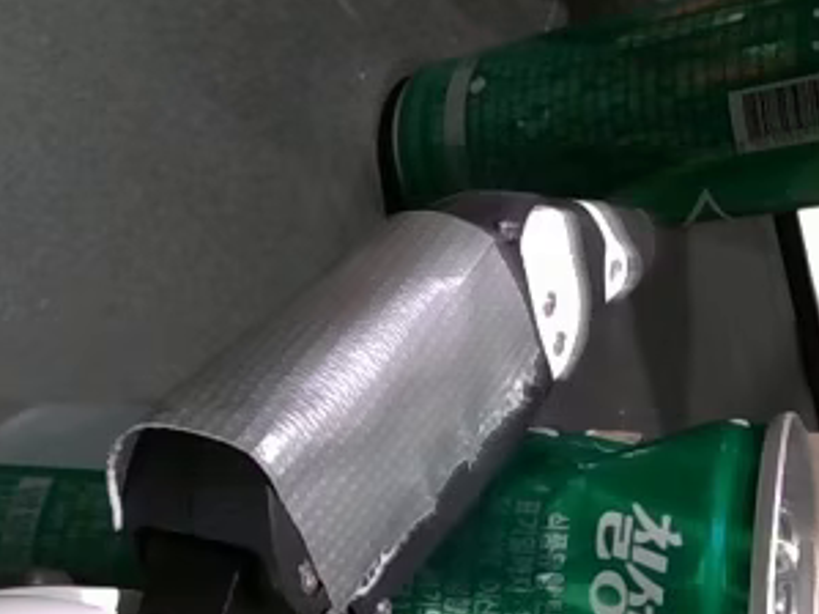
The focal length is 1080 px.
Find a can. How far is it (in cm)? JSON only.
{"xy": [795, 89], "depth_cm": 21.0}
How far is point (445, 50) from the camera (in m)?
0.292
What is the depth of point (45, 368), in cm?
19.2
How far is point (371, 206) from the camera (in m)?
0.266
